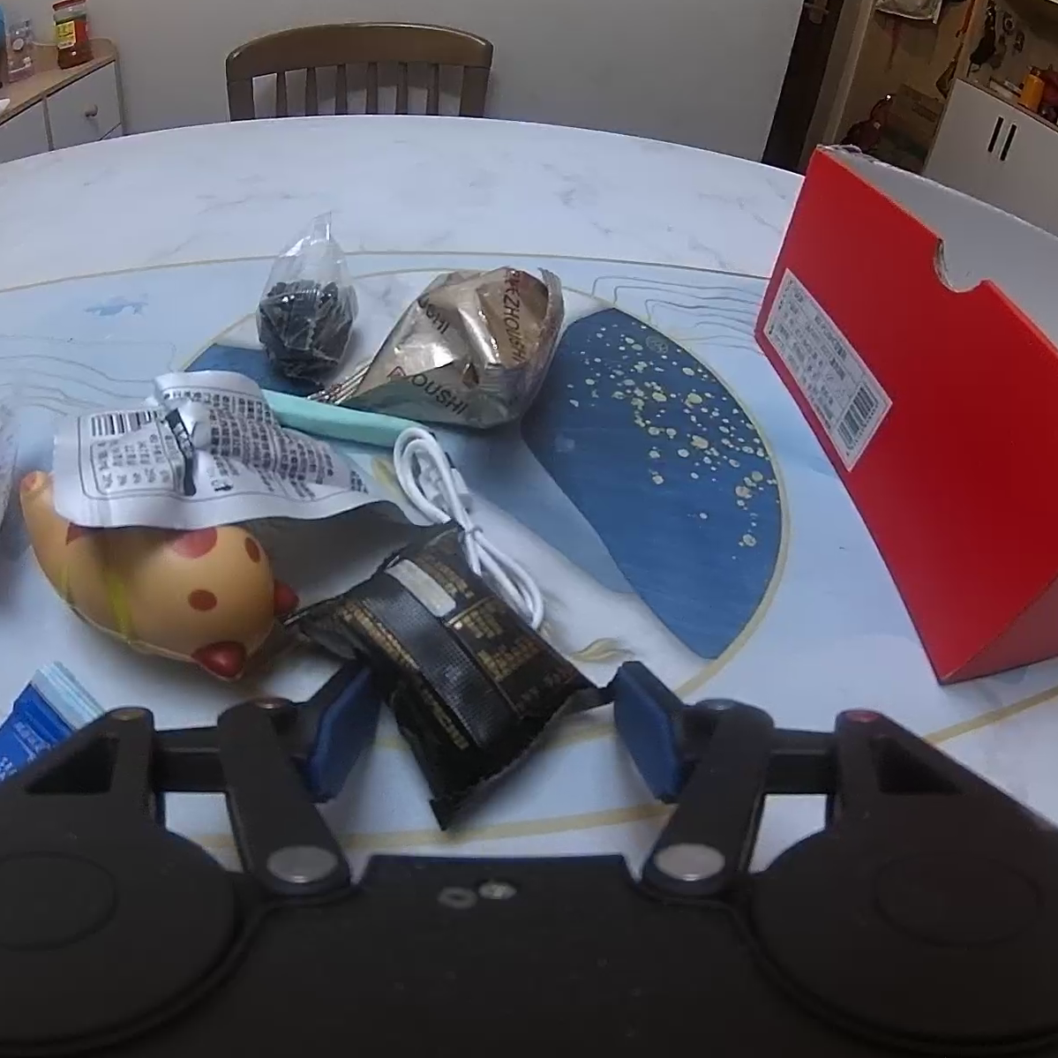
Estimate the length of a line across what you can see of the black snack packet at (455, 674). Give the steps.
Physical span ≈ 5.1 cm
Endpoints: (376, 574), (521, 757)
Span in pixels = √((521 - 376)² + (757 - 574)²) = 233 px
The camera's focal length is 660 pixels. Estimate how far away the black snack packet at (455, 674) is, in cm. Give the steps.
Depth = focal length · physical span / span in pixels = 660 · 5.1 / 233 = 14.4 cm
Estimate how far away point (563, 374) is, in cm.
27.1
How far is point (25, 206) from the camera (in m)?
0.375
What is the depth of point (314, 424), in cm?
22.4
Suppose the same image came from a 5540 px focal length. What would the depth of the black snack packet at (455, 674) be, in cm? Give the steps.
Depth = focal length · physical span / span in pixels = 5540 · 5.1 / 233 = 121.3 cm
